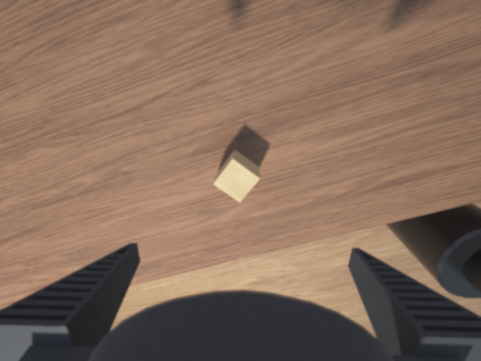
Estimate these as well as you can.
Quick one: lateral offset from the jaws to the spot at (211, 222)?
3.6cm to the left
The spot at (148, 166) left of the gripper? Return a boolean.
True
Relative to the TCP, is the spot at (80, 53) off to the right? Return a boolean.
False
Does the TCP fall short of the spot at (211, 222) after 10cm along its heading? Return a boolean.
True
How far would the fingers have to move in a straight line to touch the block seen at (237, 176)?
10.6cm
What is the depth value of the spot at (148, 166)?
25.3cm
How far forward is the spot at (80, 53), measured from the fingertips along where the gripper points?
14.2cm
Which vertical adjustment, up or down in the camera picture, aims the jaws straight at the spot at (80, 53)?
Up
